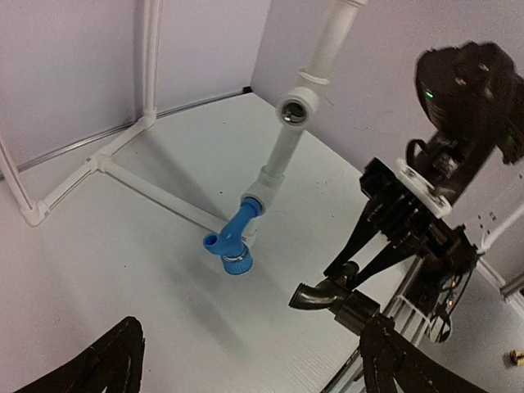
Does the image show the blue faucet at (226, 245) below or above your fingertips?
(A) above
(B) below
(A)
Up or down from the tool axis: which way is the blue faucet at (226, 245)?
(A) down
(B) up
(A)
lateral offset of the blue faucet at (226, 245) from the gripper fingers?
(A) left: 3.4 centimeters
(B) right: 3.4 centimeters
(A)
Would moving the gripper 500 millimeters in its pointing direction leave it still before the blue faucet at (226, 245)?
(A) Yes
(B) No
(B)
